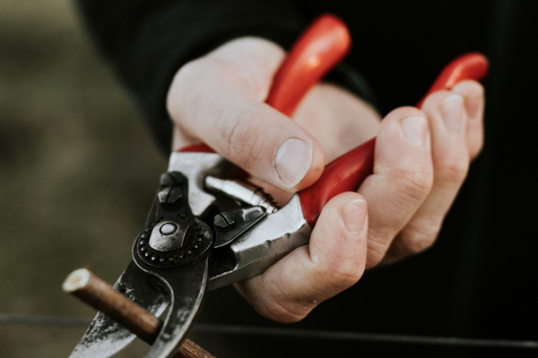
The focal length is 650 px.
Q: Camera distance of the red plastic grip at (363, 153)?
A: 235 mm from the camera.
